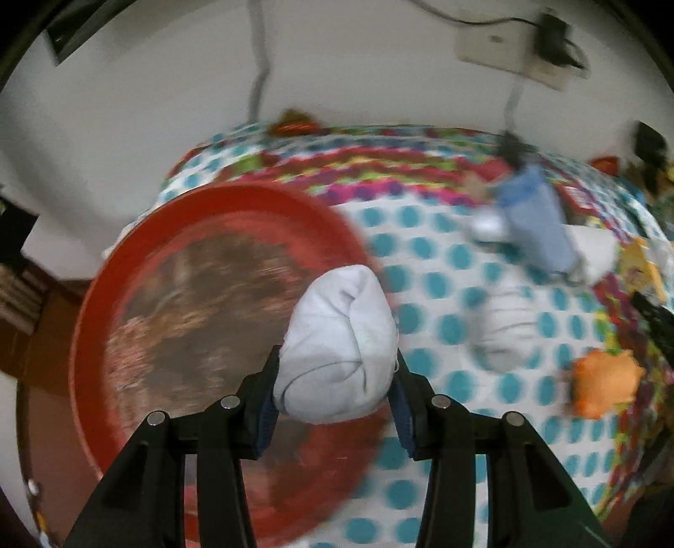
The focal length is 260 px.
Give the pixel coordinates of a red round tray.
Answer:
(110, 270)

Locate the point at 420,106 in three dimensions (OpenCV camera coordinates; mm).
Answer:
(118, -249, 286)

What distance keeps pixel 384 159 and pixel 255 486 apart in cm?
34.3

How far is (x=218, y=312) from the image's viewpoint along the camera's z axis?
20.8 cm

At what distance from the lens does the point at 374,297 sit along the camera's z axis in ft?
0.329

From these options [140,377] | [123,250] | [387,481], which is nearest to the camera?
[387,481]

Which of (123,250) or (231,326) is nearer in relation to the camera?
(231,326)

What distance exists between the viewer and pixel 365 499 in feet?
0.426

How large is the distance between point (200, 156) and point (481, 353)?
39.0 cm

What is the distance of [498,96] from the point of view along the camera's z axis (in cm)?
23.7

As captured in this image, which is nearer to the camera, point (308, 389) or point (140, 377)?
point (308, 389)

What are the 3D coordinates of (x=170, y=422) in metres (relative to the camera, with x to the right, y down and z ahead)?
(-0.054, 0.045, 0.064)

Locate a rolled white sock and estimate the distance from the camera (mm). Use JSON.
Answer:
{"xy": [337, 346], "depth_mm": 87}

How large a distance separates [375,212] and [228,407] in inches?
8.38

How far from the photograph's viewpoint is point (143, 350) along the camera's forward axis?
19.7cm

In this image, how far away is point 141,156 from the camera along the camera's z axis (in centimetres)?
35.3

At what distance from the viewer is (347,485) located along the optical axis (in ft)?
0.356

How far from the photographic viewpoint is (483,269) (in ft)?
0.653

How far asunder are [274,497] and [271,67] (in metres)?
0.453
